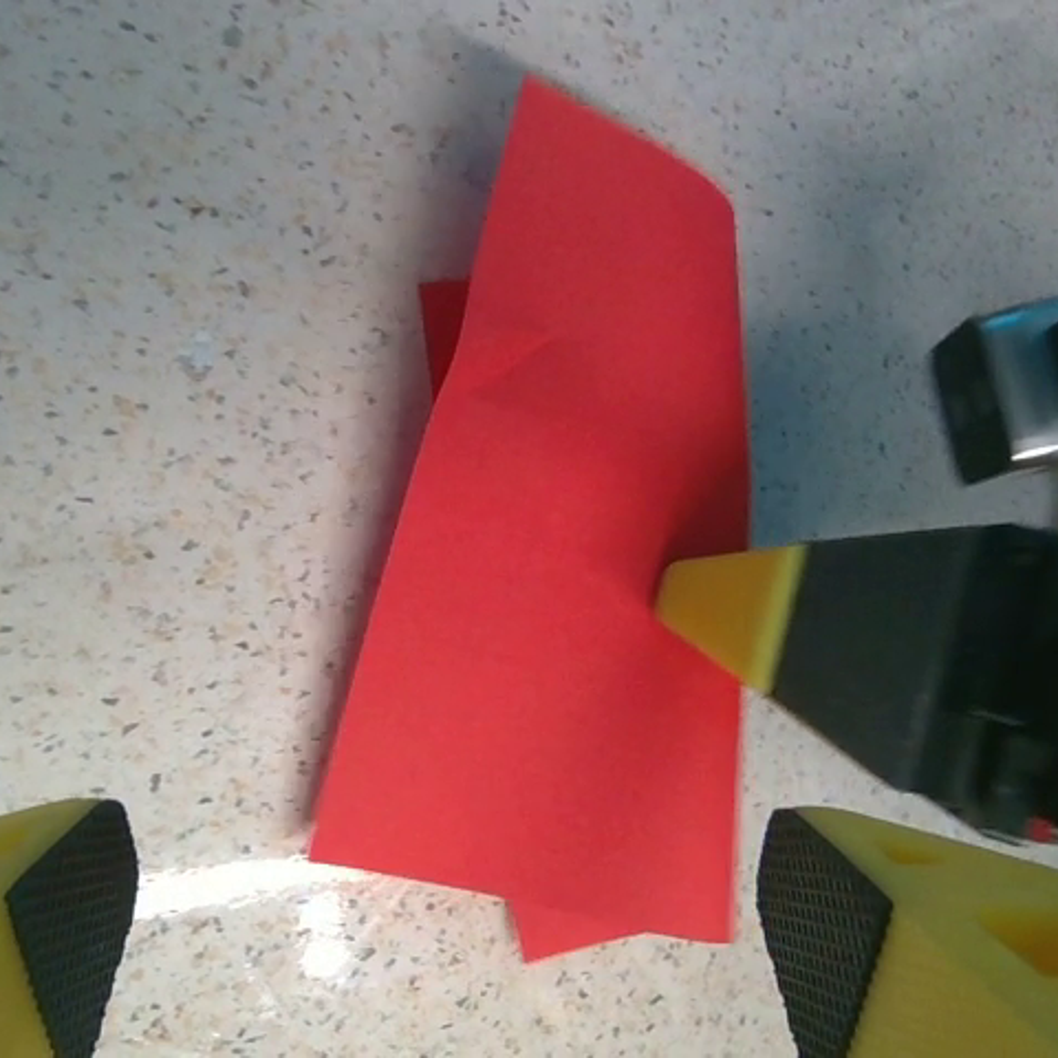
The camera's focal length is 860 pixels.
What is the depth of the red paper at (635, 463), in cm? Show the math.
Physical size: about 20.9 cm
Opposite edges: (513, 902), (713, 187)
Size in pixels = sqrt((713 - 513)^2 + (902 - 187)^2) = 742 px
Distance = focal length * physical size / size in pixels = 860 * 20.9 / 742 = 24.2 cm
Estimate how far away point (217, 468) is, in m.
0.19
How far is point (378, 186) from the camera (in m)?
0.21
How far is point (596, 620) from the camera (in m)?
0.23
